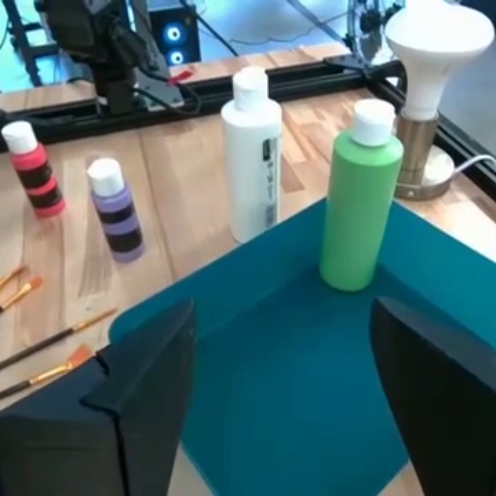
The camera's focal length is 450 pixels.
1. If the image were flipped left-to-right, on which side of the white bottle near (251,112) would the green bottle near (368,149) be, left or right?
left
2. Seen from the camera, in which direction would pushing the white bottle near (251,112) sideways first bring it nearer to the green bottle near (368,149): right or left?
right
